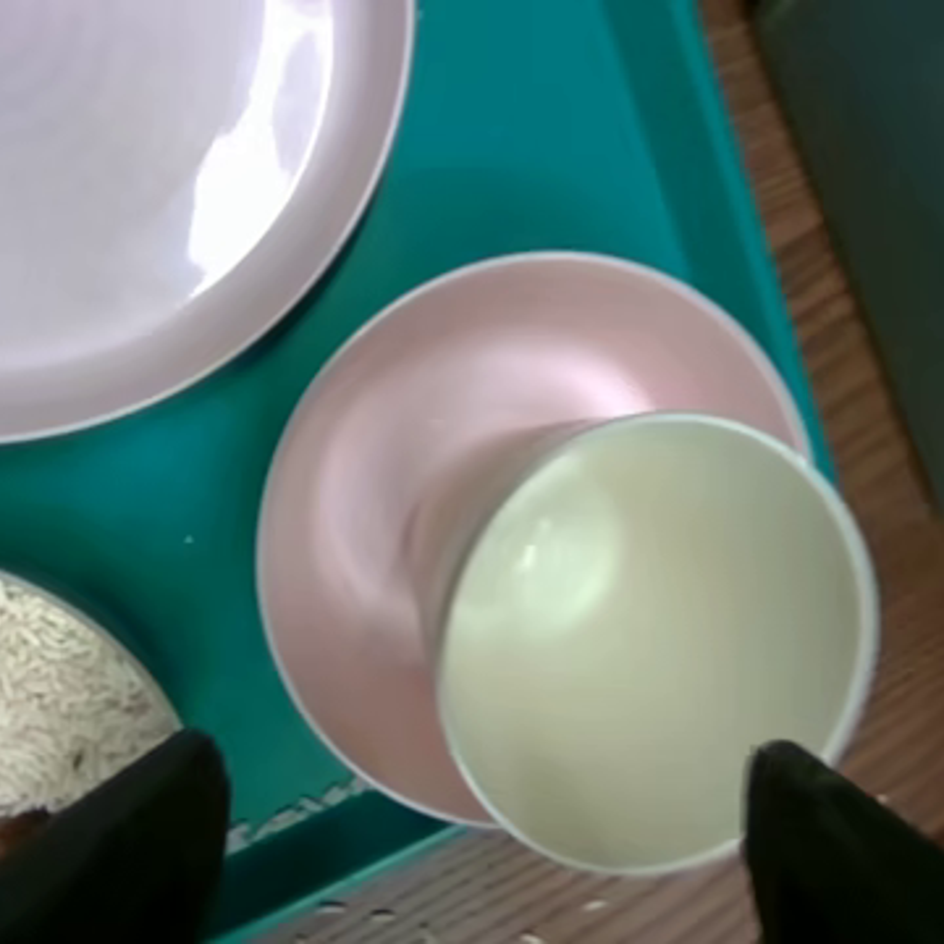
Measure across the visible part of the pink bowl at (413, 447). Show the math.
Actual size ≈ 11.3 cm
Opposite edges: (305, 711), (678, 281)
Apparent size = √((678 - 305)² + (711 - 281)²) = 569 px
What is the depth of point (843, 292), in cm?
23.8
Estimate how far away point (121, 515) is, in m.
0.197
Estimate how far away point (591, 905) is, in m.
0.239
